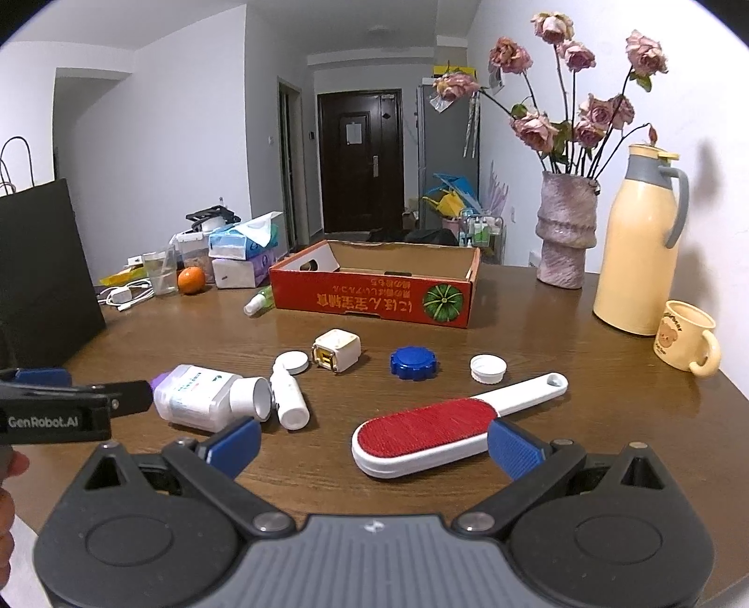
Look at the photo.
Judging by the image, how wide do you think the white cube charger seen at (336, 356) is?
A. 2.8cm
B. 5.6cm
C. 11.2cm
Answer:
B
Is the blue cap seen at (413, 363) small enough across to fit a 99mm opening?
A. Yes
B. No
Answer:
A
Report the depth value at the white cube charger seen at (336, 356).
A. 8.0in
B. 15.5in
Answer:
B
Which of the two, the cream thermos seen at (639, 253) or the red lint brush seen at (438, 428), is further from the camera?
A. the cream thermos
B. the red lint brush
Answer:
A
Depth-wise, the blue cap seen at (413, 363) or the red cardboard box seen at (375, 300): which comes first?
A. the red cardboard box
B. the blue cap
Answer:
B
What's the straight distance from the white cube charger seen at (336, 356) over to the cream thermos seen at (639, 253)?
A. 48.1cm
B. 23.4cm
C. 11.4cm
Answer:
A
